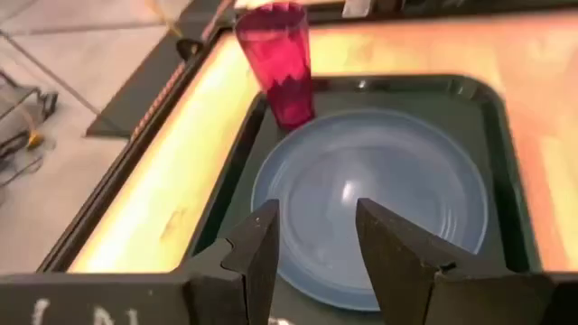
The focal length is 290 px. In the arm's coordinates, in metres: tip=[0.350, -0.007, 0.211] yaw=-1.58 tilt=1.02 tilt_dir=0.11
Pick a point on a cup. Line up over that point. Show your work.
Cup: at (275, 62)
Where the gripper would land: (346, 324)
Error right in the picture ≈ -0.053 m
Error up in the picture ≈ 0.272 m
Picture right, in the arm's axes = (cos(yaw), sin(yaw)) = (cos(-1.58), sin(-1.58)) = (-0.009, -1.000)
Picture up, in the arm's axes = (-sin(yaw), cos(yaw)) = (1.000, -0.009)
Move = error right × picture right + error up × picture up = -0.053 × (-0.009, -1.000) + 0.272 × (1.000, -0.009) = (0.272, 0.051) m
New position = tip + move = (0.350, -0.007) + (0.272, 0.051) = (0.622, 0.044) m
Length of the move = √(0.272² + 0.051²) = 0.277 m
Lined up to begin with (within 0.02 m)? 0.277 ≥ 0.02, so no
